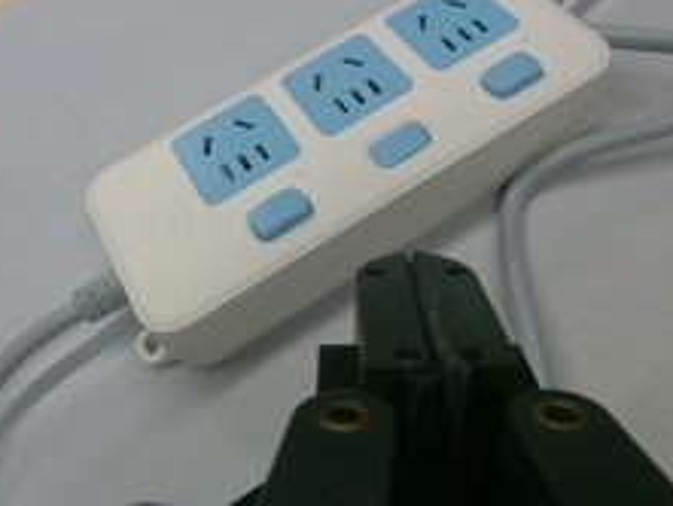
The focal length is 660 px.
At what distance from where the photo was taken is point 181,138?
220mm

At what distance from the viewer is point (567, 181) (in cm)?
21.9

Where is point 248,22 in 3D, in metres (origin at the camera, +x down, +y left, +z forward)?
(-0.100, 0.038, 0.291)

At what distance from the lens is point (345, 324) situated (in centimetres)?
21.0

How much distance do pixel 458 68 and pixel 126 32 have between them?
16.7 cm

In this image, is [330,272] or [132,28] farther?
[132,28]

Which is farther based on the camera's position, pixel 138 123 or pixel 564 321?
pixel 138 123

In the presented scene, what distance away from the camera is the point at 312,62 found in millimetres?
227

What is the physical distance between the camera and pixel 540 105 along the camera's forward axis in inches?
7.88

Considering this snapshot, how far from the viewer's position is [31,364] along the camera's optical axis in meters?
0.224

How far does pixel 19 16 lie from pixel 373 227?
9.20 inches

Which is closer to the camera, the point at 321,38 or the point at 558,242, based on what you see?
the point at 558,242

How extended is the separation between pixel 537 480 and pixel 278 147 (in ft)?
0.525

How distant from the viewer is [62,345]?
0.225m

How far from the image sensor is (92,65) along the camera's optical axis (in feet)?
0.971

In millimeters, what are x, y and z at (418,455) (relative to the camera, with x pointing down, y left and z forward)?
(26, -10, 83)

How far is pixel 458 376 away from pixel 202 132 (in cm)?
16.0

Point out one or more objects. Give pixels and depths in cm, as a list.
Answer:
- switch (278, 217): 19.3 cm
